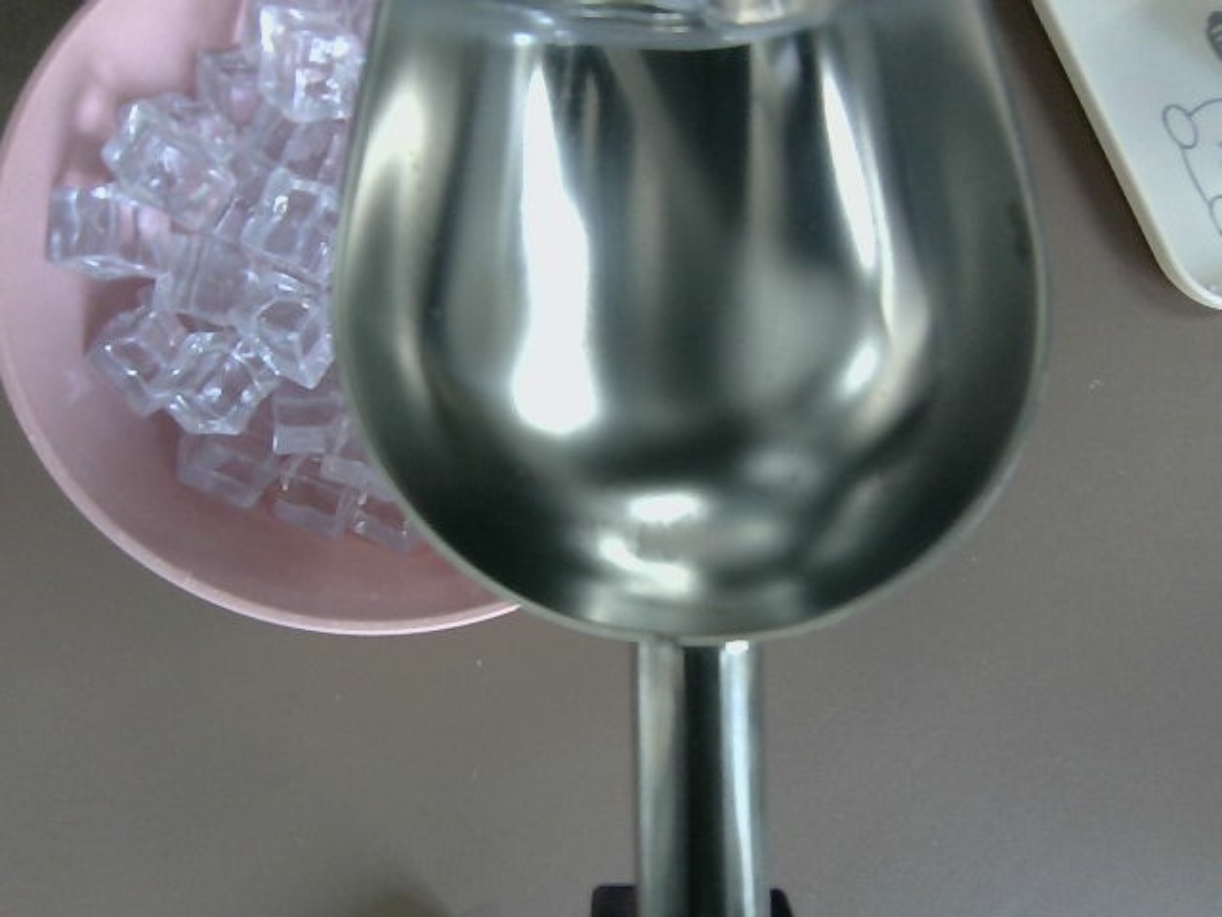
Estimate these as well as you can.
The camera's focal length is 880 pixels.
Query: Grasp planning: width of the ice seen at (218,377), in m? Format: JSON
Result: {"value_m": 0.029}
